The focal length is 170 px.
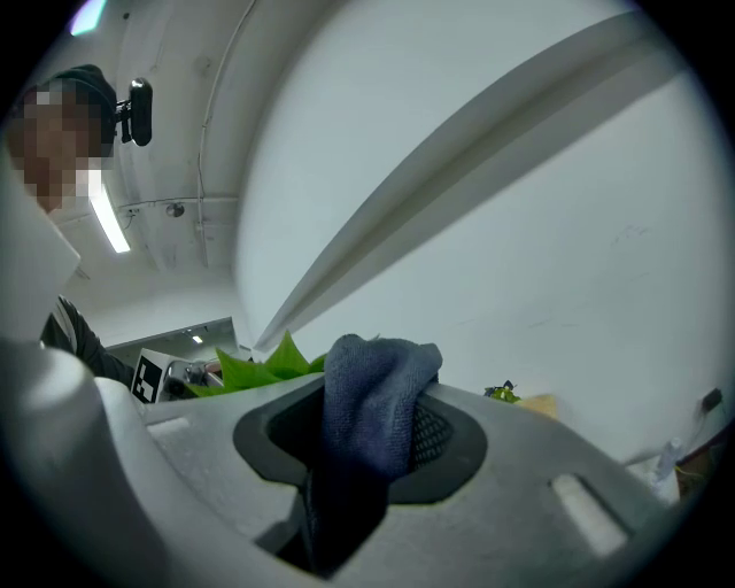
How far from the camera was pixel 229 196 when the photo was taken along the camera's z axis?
1.64 m

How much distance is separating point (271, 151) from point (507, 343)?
1.56 meters

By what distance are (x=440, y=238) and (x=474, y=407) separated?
50.6cm

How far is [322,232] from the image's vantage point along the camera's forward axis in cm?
61.3

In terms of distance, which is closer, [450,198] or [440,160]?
[440,160]

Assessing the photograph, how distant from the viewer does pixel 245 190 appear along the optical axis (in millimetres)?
1424

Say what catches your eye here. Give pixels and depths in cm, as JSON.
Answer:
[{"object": "cloth", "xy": [373, 391], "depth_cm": 8.7}]

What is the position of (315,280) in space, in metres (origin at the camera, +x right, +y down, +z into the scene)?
(-0.270, -0.051, 0.899)

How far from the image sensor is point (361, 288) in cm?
75.4

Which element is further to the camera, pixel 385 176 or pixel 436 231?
pixel 436 231

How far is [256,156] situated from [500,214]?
1746 mm

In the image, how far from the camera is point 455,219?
0.45m

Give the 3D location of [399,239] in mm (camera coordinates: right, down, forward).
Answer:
(114, -178, 584)

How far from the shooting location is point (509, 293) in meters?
0.38

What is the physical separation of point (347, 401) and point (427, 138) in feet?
1.58

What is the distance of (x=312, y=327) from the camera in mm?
1139

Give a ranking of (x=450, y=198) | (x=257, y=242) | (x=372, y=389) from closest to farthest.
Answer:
1. (x=372, y=389)
2. (x=450, y=198)
3. (x=257, y=242)

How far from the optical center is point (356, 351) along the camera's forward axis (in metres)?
0.09
